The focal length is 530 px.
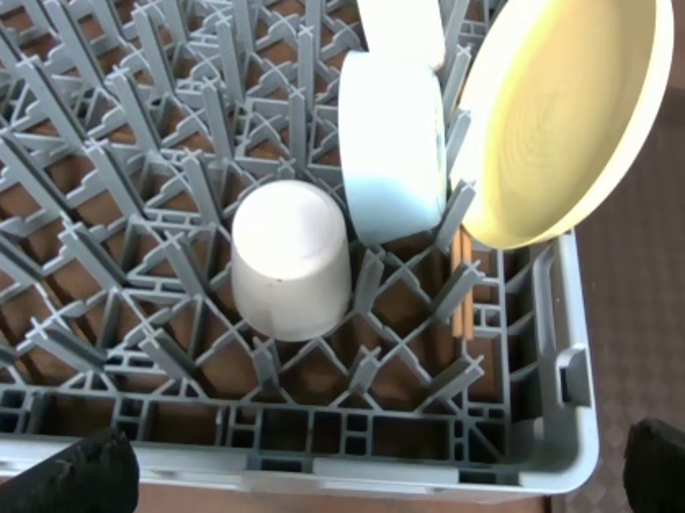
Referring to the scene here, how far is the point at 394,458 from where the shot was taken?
32.2 centimetres

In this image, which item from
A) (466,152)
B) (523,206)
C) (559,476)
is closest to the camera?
(559,476)

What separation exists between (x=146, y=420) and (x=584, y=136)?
29.7 centimetres

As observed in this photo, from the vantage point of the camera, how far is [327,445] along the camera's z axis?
1.049 ft

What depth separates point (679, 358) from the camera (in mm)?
364

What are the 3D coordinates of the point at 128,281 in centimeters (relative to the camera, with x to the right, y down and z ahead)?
(-13.7, 1.6, 35.0)

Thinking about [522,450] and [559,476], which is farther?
[522,450]

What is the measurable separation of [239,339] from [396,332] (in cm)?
10.2

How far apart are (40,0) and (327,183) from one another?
260mm

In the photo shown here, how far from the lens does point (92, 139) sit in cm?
39.0

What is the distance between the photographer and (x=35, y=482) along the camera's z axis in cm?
7.2

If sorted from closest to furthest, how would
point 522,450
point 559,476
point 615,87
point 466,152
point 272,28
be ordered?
point 559,476
point 615,87
point 522,450
point 466,152
point 272,28

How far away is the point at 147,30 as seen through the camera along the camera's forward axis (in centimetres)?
36.3

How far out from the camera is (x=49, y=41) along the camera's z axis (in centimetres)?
43.4

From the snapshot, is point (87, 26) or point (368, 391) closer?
point (368, 391)

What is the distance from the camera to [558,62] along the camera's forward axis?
12.67 inches

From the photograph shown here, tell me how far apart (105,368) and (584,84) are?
12.86 inches

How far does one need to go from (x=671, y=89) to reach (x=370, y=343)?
371mm

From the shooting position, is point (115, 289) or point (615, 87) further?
point (115, 289)

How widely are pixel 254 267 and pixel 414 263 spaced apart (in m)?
0.139

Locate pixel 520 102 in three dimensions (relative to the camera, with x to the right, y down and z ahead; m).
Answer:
(0.121, -0.105, 0.355)

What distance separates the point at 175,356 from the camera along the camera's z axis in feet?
1.055

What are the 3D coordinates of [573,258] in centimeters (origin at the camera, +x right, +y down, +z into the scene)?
(12.6, 0.1, 28.2)
